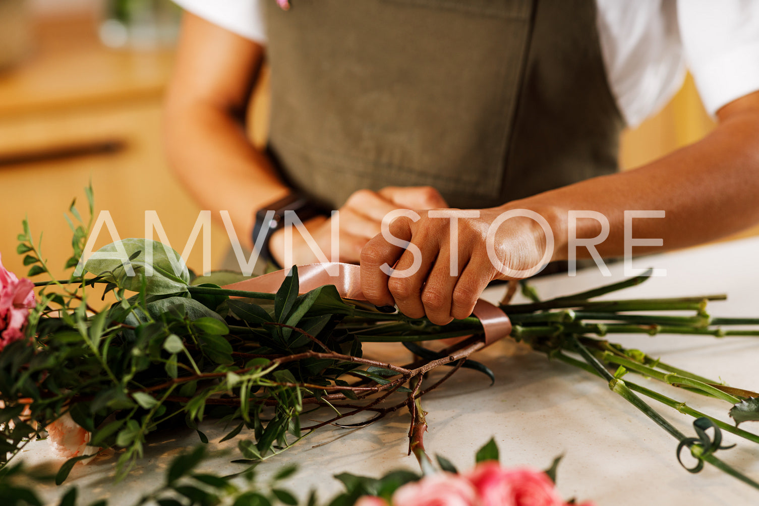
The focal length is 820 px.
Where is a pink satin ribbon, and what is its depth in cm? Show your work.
Location: (354, 292)
Opposite edges: (227, 286), (509, 322)
Apparent span = √((509 − 227)² + (322 − 286)²) = 284 px
Physical span ≈ 19.5 cm
Distance = focal length × physical span ÷ apparent span = 820 × 19.5 ÷ 284 = 56.3 cm
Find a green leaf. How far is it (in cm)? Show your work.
Location: (138, 249)
Opposite edges: (90, 257), (189, 276)
Apparent span = √((189 − 90)² + (276 − 257)²) = 101 px
Physical span ≈ 6.2 cm
Distance = focal length × physical span ÷ apparent span = 820 × 6.2 ÷ 101 = 50.3 cm
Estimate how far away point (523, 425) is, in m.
0.55
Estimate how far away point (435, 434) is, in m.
0.55
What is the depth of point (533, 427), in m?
0.55
